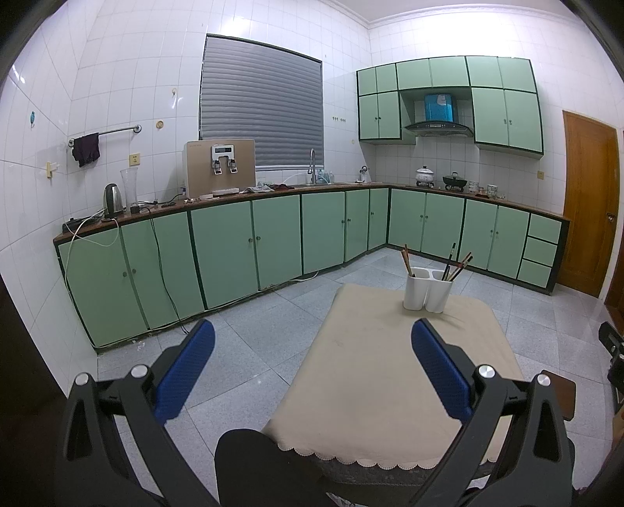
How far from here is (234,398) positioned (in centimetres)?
92.3

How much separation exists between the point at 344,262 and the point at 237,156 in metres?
1.46

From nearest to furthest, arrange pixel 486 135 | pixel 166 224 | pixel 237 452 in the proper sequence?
1. pixel 237 452
2. pixel 166 224
3. pixel 486 135

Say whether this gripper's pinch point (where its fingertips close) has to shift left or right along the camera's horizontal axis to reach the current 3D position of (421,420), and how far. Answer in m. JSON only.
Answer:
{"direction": "right", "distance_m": 0.208}

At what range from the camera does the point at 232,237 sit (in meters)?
1.53

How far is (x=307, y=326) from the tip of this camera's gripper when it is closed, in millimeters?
1404

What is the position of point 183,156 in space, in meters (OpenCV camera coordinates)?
(-0.925, -0.711, 1.422)

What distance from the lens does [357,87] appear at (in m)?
2.65

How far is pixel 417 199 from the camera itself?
2.46 metres

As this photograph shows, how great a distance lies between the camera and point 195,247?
1.37 m

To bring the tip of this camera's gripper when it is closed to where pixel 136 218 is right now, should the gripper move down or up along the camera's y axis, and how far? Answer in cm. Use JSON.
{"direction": "up", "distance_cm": 24.7}

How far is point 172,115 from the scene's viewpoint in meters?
1.40

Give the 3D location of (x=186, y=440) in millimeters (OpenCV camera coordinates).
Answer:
(-522, 753, 661)

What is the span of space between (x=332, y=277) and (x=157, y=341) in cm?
151.7

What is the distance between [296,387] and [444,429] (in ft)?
1.06

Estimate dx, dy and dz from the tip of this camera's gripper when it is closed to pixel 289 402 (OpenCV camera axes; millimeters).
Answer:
(-48, 258, 287)

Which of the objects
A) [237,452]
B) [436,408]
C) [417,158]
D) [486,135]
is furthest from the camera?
[417,158]

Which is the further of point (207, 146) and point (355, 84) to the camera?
point (355, 84)

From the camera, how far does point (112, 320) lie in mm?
1041

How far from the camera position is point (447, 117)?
2.08 metres

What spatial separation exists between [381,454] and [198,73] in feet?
7.94

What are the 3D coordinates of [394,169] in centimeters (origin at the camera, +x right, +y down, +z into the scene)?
(113.2, -121.4, 307.8)

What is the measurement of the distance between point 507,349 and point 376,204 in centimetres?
225.5

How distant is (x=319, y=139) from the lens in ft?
8.11

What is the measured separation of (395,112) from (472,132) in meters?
0.96

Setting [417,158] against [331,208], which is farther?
[417,158]

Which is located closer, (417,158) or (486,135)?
(486,135)
